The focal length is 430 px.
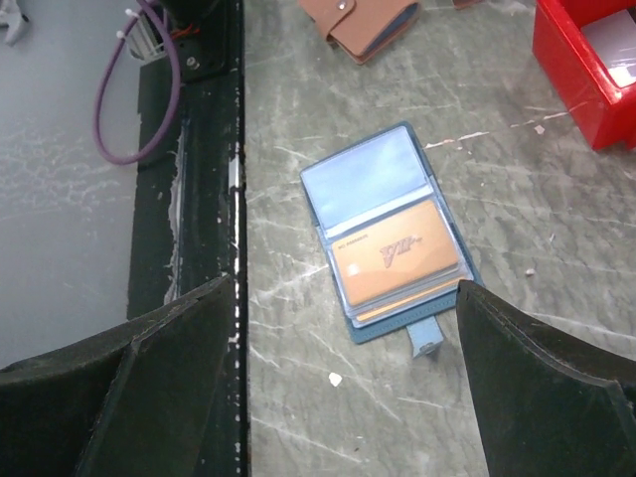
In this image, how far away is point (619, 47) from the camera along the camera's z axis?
299 millimetres

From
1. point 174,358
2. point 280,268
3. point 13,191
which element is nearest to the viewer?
point 174,358

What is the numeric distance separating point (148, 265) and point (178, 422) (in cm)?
33.4

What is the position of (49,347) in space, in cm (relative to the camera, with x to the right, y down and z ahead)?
(-25.9, 10.6, 44.1)

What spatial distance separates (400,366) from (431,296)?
0.06 metres

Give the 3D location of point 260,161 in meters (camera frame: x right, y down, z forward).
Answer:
(-0.052, -0.072, 0.410)

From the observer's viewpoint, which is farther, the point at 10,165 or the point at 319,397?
the point at 10,165

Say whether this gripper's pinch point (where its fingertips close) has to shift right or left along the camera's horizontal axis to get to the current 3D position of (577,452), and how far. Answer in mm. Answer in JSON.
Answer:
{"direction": "right", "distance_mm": 32}

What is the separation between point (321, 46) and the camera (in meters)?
0.42

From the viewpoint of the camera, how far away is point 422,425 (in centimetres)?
28.8

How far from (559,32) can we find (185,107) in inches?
14.10

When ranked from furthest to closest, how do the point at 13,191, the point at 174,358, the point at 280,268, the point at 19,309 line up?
the point at 13,191, the point at 19,309, the point at 280,268, the point at 174,358

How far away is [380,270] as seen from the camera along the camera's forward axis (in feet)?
1.04

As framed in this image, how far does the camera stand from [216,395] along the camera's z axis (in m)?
0.36

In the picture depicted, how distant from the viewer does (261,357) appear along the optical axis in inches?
13.82

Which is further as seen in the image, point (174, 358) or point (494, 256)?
point (494, 256)

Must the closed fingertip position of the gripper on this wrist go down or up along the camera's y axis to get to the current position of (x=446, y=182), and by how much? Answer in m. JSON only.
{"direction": "up", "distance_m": 0.062}

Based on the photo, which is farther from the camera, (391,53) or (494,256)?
(391,53)

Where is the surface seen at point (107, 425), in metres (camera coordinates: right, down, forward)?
(-0.037, 0.034, 0.081)

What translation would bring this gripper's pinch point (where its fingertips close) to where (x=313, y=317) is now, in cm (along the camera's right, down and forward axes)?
(-1.1, 4.4, 19.4)

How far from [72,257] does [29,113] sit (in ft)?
0.77

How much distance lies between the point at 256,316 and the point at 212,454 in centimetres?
11.0

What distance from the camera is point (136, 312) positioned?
40.8 centimetres

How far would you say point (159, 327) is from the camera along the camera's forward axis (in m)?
0.10

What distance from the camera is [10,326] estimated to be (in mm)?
471

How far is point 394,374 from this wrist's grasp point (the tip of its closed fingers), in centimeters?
18.2

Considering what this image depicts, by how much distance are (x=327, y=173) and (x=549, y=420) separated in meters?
0.30
